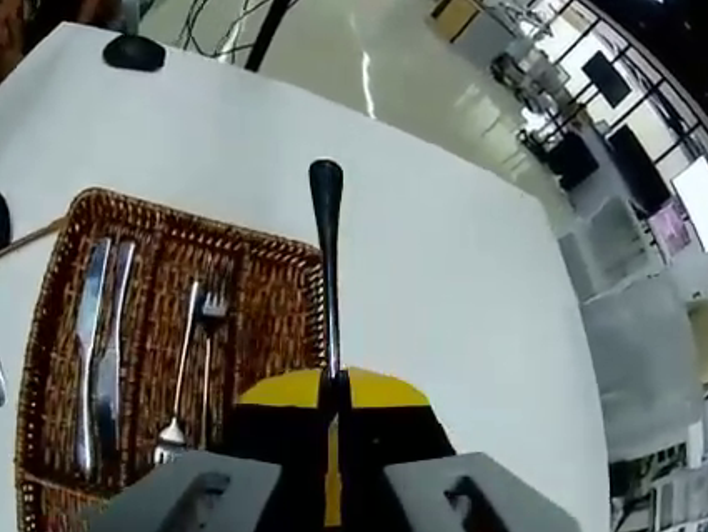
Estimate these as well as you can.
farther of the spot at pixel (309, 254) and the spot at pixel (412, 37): The spot at pixel (412, 37).
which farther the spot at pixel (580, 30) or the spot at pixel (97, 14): The spot at pixel (580, 30).
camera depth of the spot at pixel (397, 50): 306.9 cm.
